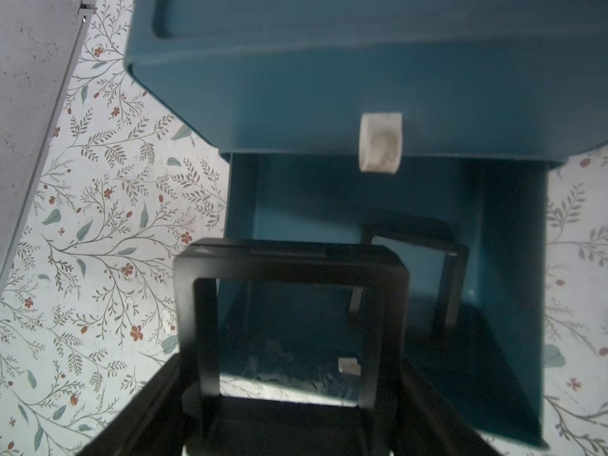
| the open drawer near (x=509, y=256) depth (from camera) (mm) | 166 |
| depth at the surface at (x=125, y=276) (mm) | 320 |
| the surface at (x=79, y=353) camera distance (mm) | 315 |
